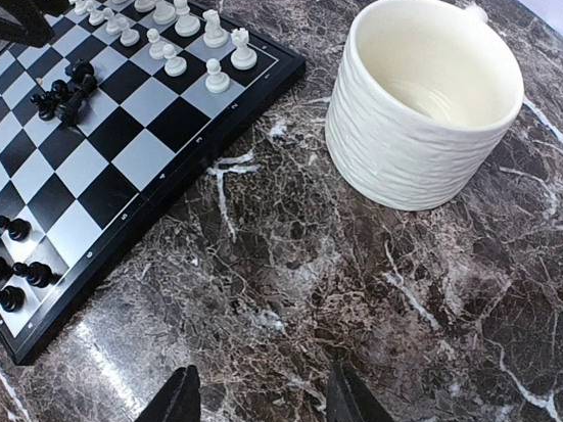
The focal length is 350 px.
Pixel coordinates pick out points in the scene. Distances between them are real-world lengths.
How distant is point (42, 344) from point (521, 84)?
308 mm

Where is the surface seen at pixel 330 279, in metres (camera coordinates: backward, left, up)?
(-0.195, -0.028, -0.039)

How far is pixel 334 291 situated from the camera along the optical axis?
7.58 inches

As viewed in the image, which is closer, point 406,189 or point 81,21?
point 406,189

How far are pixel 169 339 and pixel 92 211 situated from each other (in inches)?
3.58

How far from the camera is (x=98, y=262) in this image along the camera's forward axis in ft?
0.606

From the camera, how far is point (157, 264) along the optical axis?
0.200m

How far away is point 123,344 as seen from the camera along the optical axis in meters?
0.184

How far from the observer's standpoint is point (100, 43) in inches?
9.51

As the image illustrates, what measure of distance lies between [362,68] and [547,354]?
0.212 metres

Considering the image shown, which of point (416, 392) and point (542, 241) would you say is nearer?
point (416, 392)

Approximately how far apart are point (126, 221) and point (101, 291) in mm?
49

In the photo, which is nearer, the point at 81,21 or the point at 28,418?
the point at 28,418

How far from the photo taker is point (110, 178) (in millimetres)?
201

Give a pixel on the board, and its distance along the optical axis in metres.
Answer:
(120, 179), 0.201 metres

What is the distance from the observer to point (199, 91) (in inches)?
8.64

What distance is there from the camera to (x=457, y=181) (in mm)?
173

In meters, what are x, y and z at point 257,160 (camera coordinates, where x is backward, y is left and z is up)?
(-0.220, 0.015, 0.032)
